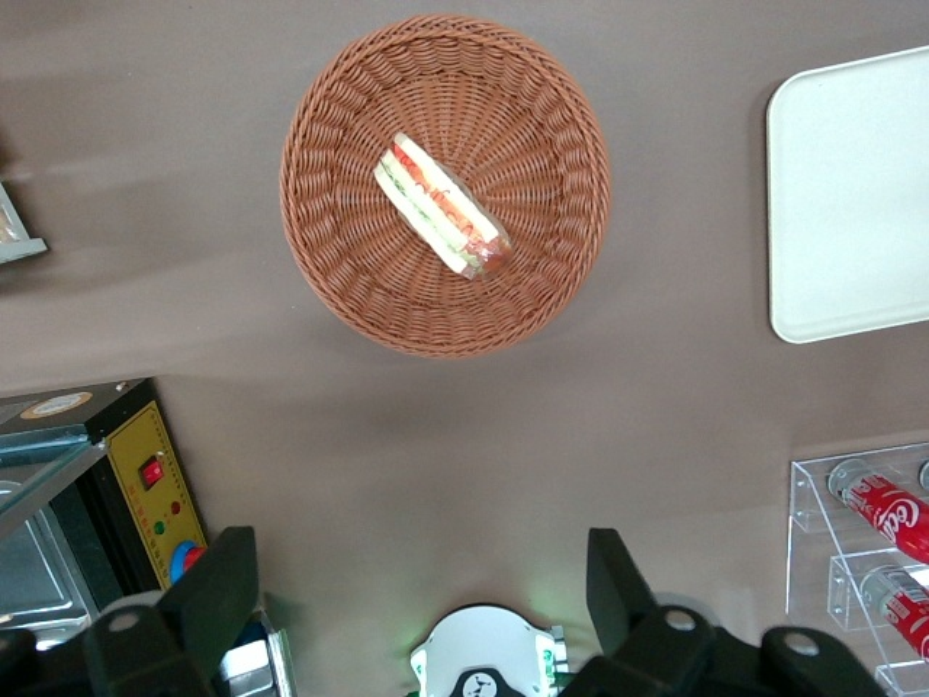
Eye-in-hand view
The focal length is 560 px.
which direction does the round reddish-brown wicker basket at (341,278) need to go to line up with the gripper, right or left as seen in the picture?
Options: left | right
right
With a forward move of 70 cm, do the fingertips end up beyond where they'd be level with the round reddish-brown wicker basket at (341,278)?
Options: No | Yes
Yes
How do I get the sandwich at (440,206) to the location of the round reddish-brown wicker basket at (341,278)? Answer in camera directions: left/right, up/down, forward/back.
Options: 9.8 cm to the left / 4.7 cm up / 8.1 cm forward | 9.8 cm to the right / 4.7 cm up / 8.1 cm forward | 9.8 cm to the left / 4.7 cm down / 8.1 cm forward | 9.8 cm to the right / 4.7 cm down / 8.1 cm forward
9.8 cm to the left / 4.7 cm down / 8.1 cm forward
